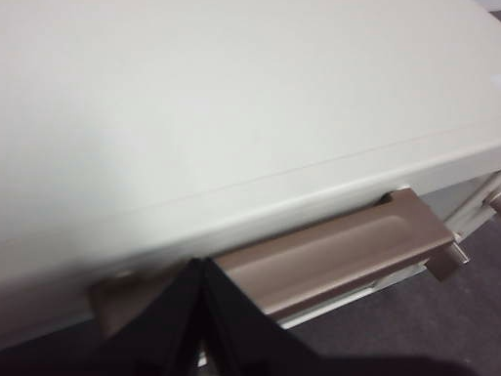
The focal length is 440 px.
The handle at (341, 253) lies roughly 2.2 inches from the fingertips.
